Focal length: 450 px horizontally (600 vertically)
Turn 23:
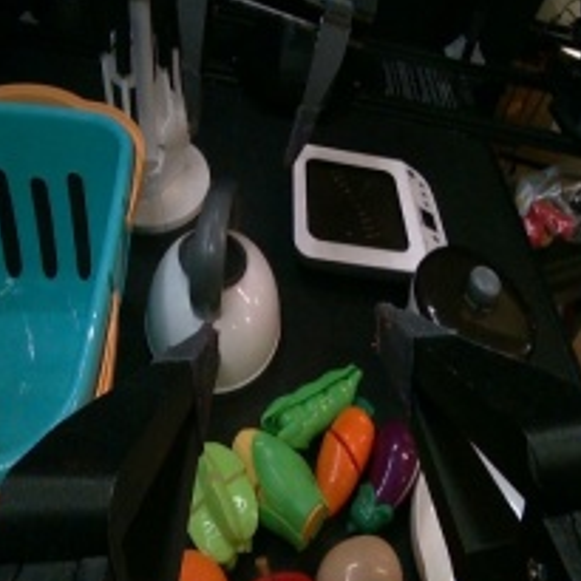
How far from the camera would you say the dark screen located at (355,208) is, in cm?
46.1

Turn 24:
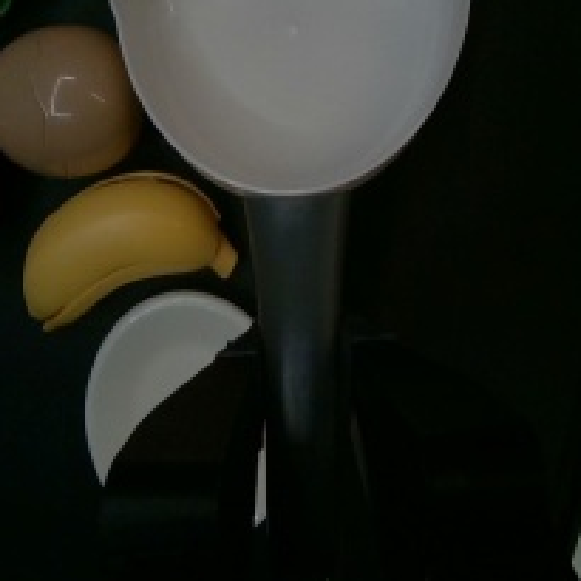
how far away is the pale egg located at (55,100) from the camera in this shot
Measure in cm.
15.8

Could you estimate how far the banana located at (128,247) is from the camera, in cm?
17.6

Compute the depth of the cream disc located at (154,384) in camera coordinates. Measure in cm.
20.5

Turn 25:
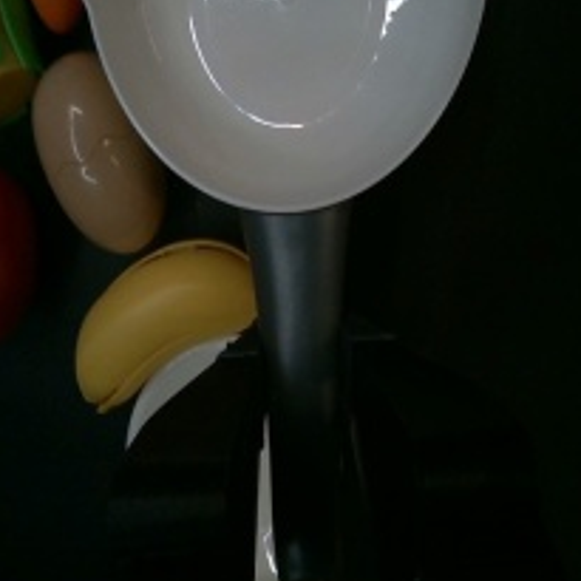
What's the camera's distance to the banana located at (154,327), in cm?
17.5

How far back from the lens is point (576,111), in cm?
16.9

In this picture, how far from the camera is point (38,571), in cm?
23.6

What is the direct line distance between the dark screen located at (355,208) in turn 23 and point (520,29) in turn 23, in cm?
43.7

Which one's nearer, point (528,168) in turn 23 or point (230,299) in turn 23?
point (230,299) in turn 23

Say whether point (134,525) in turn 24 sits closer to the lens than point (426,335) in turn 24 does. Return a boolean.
True

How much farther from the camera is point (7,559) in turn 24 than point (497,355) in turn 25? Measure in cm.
5.1

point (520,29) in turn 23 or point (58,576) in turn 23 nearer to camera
point (58,576) in turn 23

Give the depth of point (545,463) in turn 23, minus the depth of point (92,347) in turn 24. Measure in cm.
-13.9

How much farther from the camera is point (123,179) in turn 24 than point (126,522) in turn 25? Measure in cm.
10.9

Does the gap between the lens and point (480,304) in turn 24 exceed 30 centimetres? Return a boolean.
False

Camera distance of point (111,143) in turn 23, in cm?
32.4

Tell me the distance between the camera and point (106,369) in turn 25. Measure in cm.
17.7

